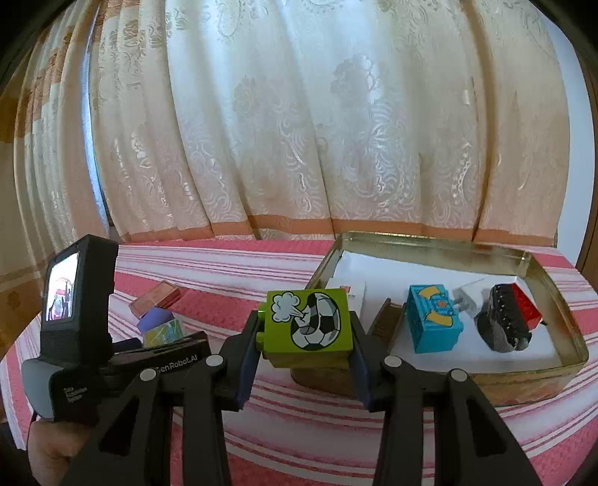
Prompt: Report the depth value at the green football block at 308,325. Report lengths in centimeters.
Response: 9.6 centimeters

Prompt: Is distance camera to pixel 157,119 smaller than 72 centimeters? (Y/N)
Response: Y

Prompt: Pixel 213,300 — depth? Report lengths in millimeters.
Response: 283 millimeters

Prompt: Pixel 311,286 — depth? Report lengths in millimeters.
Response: 212 millimeters

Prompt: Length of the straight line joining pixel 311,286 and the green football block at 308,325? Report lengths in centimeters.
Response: 11.5 centimeters

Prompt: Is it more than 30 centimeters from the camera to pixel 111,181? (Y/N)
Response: Y

